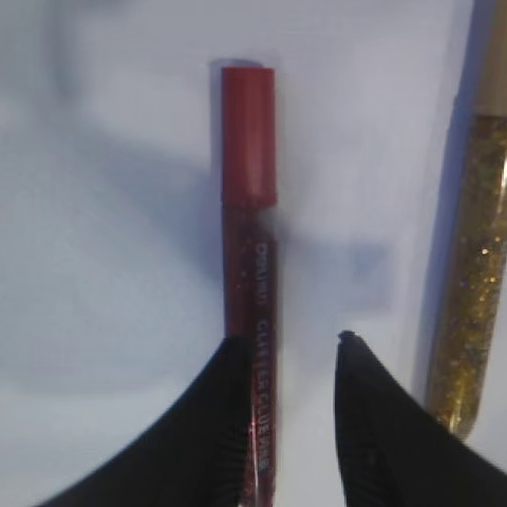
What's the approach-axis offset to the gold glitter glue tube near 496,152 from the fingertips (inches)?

1.0 inches.

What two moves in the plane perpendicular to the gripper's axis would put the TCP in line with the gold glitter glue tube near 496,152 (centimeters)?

4.9 centimeters to the right; 4.6 centimeters up.

